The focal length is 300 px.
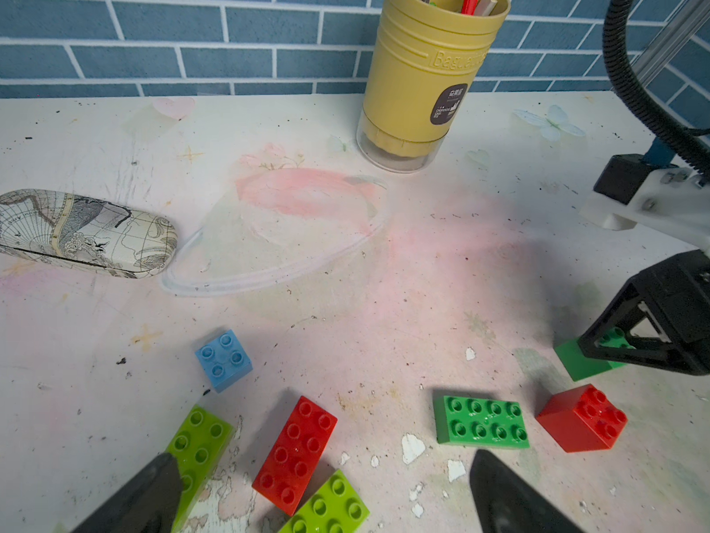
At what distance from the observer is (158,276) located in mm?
261

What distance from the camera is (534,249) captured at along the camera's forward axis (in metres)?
0.378

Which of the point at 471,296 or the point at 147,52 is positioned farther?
the point at 147,52

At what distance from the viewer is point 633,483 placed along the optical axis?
257 millimetres

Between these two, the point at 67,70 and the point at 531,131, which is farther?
the point at 531,131

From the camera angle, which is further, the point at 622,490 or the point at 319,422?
the point at 622,490

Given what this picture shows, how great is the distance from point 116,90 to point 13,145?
0.143 m

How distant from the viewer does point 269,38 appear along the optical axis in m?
0.420

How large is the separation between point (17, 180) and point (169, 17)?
0.250m

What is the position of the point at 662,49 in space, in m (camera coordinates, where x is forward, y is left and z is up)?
(0.663, -0.578, 0.384)

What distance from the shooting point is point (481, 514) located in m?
0.086

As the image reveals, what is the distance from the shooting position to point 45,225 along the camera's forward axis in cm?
22.5

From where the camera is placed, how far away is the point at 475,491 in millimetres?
90

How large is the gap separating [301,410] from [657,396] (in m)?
0.337

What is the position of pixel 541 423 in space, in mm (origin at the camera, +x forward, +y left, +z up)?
(264, -156, -125)

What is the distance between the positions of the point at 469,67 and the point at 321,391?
1.049ft

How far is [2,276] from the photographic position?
0.760 ft

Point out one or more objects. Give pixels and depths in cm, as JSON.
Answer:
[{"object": "red oblong brick", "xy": [295, 454], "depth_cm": 19.6}, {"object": "light-blue brick", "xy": [222, 360], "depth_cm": 21.7}]
